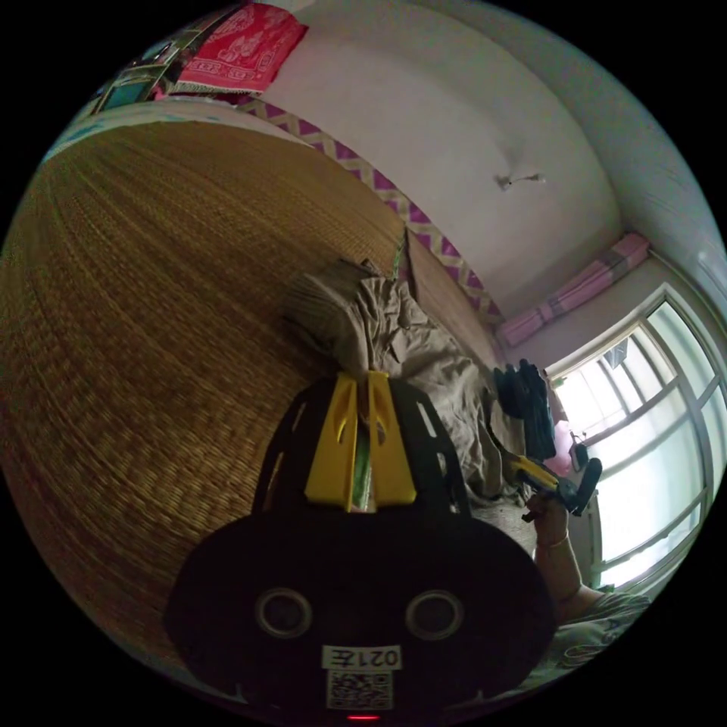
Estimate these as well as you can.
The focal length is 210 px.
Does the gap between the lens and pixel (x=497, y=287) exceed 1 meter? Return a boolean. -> True
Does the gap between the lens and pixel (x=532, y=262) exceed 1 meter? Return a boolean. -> True
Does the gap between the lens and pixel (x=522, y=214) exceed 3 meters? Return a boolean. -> False
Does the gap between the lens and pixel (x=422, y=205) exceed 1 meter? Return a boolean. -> True
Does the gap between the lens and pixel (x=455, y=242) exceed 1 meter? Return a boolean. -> True
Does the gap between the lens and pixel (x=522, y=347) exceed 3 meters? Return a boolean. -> False
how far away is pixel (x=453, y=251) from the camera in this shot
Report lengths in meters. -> About 1.91 meters.
